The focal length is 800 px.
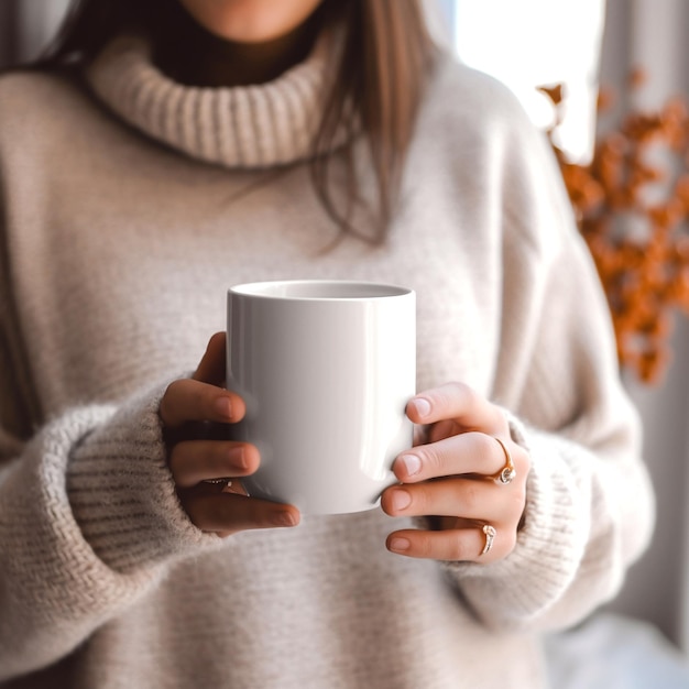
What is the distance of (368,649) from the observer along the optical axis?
0.82 meters

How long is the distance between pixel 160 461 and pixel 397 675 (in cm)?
40

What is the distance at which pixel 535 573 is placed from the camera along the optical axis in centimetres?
69

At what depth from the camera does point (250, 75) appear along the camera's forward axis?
97cm

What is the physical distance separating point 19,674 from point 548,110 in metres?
1.28

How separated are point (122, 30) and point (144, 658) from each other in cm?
75

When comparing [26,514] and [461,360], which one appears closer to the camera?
[26,514]

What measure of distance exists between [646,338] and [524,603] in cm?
80

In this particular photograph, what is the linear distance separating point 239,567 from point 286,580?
0.16 ft

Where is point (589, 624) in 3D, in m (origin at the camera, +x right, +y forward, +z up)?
(0.46, 1.51, -0.53)

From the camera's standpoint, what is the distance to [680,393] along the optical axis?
1503 millimetres

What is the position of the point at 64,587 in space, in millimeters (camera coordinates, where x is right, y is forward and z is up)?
(-236, 673, -205)

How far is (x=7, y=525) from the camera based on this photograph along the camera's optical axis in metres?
0.73

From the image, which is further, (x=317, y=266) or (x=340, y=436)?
(x=317, y=266)

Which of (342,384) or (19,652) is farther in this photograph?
(19,652)

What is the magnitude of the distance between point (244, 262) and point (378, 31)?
1.04 feet

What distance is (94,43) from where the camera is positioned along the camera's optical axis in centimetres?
103

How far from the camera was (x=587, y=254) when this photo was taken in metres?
1.00

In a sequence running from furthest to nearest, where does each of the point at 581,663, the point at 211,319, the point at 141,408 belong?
the point at 581,663 → the point at 211,319 → the point at 141,408

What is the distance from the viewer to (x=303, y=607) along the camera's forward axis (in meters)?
0.80

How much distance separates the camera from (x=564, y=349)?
0.94 meters

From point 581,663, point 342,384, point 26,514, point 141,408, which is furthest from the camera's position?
point 581,663

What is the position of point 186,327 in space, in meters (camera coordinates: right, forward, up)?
(-0.16, 0.82, 0.02)
